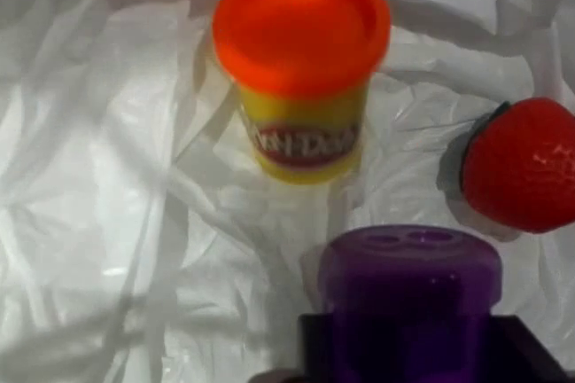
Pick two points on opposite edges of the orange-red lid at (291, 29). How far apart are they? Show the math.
True span ≈ 4.7 cm
Endpoints: (213, 29), (389, 29)
Span in the image = 389 − 213 = 176 px
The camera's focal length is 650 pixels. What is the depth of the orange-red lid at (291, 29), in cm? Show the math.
Distance = focal length × true span ÷ span in the image = 650 × 4.7 ÷ 176 = 17.4 cm
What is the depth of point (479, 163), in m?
0.227
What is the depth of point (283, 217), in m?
0.239
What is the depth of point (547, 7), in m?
0.226
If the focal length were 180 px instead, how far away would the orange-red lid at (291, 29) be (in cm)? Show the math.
Distance = focal length × true span ÷ span in the image = 180 × 4.7 ÷ 176 = 4.8 cm
